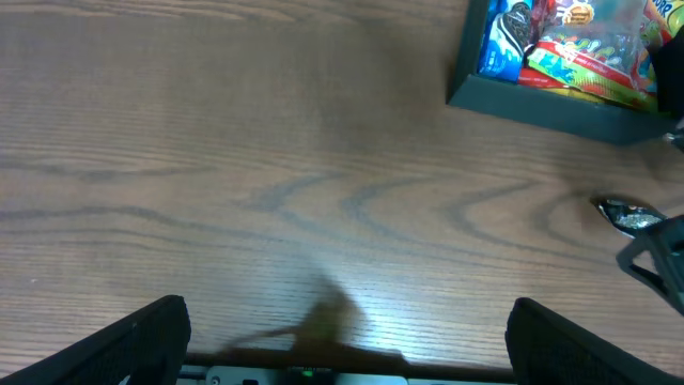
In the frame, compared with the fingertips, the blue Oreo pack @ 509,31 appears higher.
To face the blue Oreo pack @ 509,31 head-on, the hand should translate 149 millimetres to the right and 66 millimetres up.
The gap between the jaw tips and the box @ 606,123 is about 375 millimetres.
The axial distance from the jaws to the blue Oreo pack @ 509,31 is 273 millimetres.
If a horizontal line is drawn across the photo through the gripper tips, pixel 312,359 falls below it.
